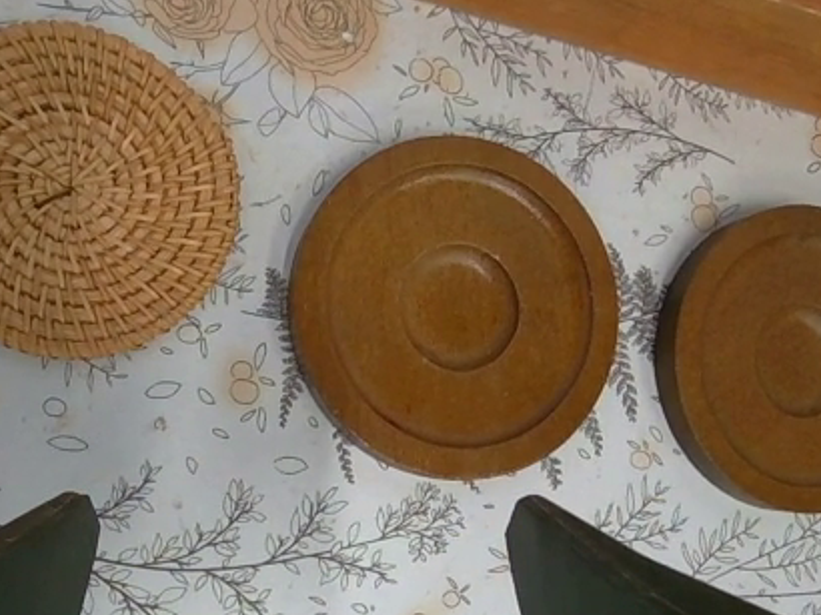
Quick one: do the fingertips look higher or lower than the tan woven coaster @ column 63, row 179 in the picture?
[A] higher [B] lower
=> [B] lower
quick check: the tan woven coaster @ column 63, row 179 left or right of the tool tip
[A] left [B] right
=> [A] left
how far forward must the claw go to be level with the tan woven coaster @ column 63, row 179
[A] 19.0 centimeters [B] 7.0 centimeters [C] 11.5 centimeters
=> [C] 11.5 centimeters
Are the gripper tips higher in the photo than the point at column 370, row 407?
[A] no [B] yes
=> [A] no
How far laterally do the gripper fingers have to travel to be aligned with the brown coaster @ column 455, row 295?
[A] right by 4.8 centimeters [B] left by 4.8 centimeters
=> [A] right by 4.8 centimeters
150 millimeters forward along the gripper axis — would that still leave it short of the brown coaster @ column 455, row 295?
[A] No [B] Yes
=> [A] No
